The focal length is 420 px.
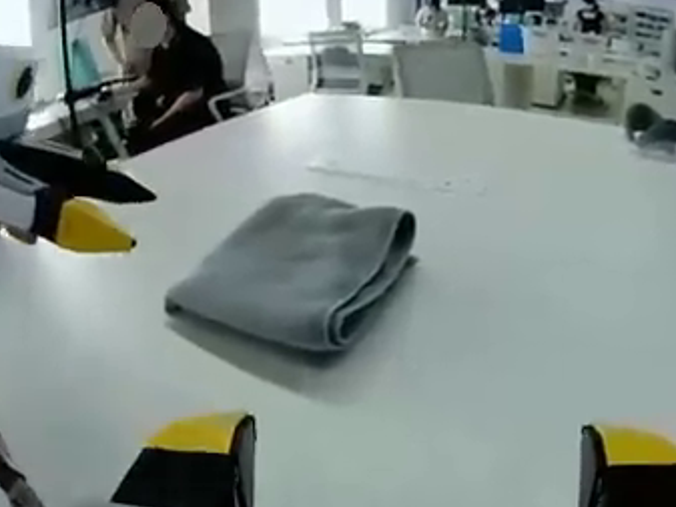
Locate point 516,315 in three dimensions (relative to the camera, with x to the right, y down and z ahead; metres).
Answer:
(0.149, 0.055, 0.334)

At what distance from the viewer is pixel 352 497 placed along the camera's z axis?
21.4 cm

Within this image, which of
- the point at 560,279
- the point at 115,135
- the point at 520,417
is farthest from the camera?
the point at 115,135

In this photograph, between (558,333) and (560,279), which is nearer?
(558,333)

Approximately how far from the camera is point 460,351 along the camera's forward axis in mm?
307

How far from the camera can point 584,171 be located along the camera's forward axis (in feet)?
1.985

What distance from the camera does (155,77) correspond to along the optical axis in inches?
78.54

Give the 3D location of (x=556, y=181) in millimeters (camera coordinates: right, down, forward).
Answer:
(330, -108, 577)

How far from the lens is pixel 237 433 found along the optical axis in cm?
9.9

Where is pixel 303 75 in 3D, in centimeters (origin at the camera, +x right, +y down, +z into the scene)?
(-31.1, -142.3, 320.8)

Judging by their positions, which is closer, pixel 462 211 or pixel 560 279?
pixel 560 279

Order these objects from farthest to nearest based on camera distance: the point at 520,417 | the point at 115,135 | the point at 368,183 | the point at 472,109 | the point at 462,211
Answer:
the point at 115,135 > the point at 472,109 > the point at 368,183 > the point at 462,211 > the point at 520,417

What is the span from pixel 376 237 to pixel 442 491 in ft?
0.739

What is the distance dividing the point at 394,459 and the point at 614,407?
0.507 feet

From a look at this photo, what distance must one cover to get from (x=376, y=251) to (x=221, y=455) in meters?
0.287

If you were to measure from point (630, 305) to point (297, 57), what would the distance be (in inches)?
132.15

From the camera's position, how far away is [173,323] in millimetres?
364

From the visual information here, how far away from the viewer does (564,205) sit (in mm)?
504

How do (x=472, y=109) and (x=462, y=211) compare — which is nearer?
(x=462, y=211)

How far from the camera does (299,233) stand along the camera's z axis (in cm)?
41.0

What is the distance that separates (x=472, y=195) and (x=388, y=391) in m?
0.351

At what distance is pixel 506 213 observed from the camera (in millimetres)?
495

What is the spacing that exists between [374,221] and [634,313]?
255 millimetres
